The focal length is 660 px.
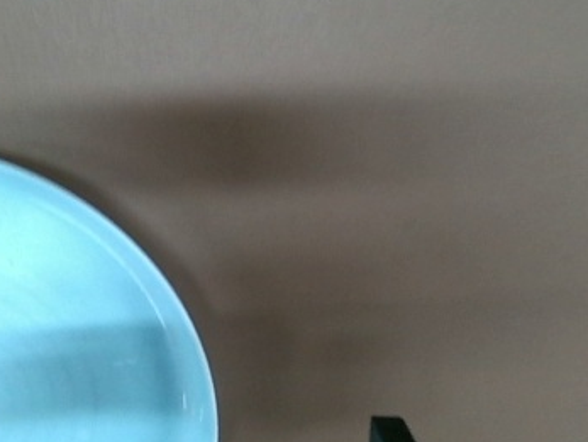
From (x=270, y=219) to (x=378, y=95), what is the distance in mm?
51

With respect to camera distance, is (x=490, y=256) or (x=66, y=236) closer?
(x=66, y=236)

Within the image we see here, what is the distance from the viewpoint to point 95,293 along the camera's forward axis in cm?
20.7

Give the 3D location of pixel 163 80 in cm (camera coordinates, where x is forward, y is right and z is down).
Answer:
(19.5, -4.0, -4.3)

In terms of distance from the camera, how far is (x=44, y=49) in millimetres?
188

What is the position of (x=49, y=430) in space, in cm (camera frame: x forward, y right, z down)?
(21.8, -8.3, 7.2)

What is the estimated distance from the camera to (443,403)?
235mm

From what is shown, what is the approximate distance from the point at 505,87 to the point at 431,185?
3.8cm

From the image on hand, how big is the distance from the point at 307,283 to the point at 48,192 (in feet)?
0.29

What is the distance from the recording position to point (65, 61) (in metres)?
0.19

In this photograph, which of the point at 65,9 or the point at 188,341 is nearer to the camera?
the point at 65,9

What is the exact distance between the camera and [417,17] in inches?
7.85

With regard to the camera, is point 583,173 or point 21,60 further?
point 583,173

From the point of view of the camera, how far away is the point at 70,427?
0.22 metres

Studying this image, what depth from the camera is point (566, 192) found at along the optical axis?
0.722 ft

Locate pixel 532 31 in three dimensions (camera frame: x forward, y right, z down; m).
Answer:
(0.205, 0.072, -0.058)

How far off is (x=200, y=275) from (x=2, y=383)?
0.08m

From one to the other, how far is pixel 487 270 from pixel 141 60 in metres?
0.13

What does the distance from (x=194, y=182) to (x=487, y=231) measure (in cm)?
9.6

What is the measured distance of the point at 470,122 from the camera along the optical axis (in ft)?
0.69

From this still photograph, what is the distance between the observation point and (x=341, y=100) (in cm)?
20.3
